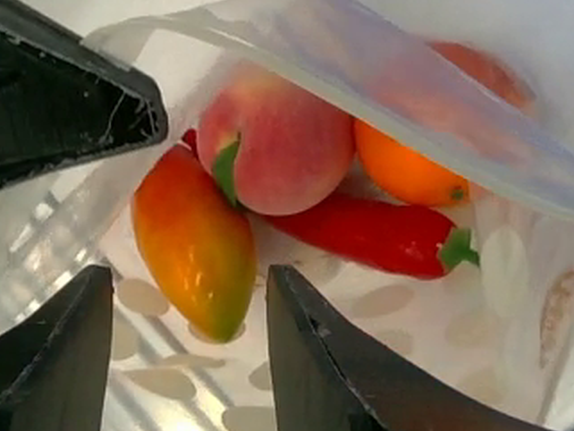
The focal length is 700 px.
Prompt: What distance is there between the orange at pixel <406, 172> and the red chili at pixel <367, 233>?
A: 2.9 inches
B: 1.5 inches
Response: B

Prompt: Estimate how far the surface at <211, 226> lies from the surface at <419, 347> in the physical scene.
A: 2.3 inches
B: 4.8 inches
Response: B

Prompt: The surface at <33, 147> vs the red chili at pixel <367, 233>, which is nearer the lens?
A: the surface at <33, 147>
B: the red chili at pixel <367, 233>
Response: A

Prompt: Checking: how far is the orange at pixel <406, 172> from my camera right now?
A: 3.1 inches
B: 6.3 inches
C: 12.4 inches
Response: C

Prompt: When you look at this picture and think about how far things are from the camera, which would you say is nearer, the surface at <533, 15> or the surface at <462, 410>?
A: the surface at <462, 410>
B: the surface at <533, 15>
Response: A

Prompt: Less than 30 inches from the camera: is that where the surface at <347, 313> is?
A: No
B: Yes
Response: B

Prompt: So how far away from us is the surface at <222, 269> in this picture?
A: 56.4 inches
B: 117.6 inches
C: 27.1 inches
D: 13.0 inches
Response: D

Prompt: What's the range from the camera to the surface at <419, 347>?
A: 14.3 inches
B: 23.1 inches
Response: A

